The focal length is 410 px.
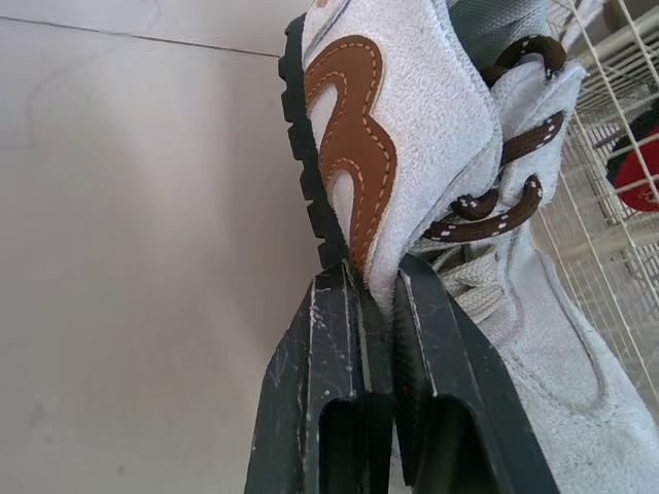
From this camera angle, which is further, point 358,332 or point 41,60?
point 41,60

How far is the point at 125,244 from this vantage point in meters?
0.107

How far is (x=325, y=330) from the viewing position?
6.6cm

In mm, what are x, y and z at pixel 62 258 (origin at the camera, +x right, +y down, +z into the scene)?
(-65, 3, 98)

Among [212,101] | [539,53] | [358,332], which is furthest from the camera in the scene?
[212,101]

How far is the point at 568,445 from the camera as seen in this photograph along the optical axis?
85mm

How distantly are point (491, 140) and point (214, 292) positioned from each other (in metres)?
0.082

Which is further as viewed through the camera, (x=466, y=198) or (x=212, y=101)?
(x=212, y=101)

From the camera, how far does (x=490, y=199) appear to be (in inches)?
3.45

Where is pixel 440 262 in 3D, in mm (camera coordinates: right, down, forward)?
(26, 4, 97)

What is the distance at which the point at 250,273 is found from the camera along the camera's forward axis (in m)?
0.125

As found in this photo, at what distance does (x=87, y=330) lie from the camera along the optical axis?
0.096m

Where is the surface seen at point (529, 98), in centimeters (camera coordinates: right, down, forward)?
(4.4, -3.3, 9.0)

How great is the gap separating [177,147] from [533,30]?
0.104 metres

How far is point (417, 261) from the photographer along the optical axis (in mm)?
82

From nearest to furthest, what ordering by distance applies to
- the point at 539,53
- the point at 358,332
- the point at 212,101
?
the point at 358,332
the point at 539,53
the point at 212,101

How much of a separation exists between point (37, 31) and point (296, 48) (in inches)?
2.83

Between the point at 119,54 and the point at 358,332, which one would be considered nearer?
the point at 358,332

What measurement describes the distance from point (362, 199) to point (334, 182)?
0.43 inches

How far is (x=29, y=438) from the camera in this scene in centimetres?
8.4

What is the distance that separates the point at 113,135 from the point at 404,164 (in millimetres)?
86

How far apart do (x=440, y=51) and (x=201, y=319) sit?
0.291ft

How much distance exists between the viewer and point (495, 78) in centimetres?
9.5
